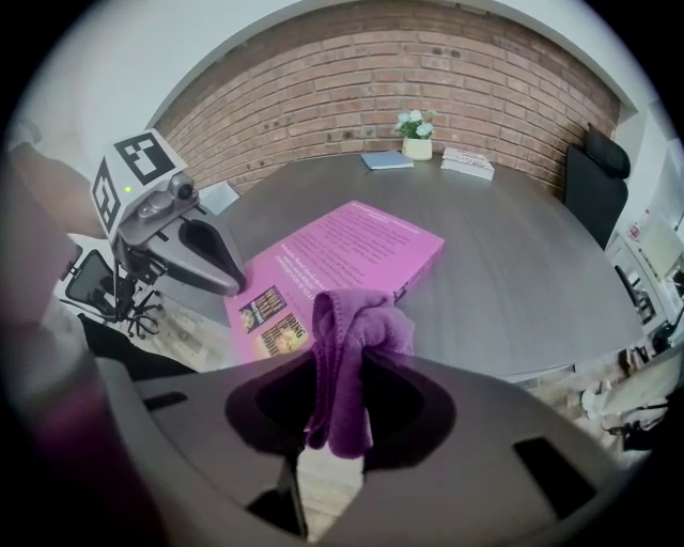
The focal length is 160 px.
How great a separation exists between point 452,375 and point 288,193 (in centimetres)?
49.1

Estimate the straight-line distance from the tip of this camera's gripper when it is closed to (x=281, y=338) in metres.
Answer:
0.05

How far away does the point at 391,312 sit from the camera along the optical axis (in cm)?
11.0

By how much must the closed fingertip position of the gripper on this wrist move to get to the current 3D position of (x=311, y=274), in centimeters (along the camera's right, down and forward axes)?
(-2.4, -4.9, 6.2)

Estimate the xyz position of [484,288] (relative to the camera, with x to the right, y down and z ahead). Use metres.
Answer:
(0.171, 0.022, 0.153)

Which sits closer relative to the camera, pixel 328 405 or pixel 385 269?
pixel 328 405

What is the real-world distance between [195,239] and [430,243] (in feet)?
0.89

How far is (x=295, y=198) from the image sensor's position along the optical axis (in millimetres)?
388

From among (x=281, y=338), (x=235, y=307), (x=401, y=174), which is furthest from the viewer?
(x=401, y=174)

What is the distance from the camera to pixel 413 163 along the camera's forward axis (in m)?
0.43

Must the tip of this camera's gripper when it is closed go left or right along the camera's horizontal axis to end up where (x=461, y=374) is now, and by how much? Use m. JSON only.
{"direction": "right", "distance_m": 0.057}

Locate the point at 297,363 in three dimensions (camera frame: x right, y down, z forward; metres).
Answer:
(-0.022, 0.047, 0.073)

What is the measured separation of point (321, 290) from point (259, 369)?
0.317ft

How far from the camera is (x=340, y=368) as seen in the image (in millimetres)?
83

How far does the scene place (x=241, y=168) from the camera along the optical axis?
31.49 inches

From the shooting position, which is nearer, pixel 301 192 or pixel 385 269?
pixel 385 269

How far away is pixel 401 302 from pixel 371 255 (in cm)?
6.0

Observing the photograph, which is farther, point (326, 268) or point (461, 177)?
point (461, 177)

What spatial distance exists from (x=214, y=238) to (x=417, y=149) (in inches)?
25.70

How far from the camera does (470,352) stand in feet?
0.38

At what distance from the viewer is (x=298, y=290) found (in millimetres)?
157

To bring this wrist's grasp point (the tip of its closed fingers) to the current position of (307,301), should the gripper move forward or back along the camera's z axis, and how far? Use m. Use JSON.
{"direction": "forward", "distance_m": 0.040}

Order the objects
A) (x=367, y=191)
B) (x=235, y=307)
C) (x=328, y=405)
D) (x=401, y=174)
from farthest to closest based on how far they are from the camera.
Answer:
(x=401, y=174)
(x=367, y=191)
(x=235, y=307)
(x=328, y=405)

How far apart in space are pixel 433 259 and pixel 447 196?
0.766 ft

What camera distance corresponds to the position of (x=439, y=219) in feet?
0.81

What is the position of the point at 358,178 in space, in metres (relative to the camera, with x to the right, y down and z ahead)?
(0.050, -0.256, 0.413)

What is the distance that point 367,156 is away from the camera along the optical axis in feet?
1.78
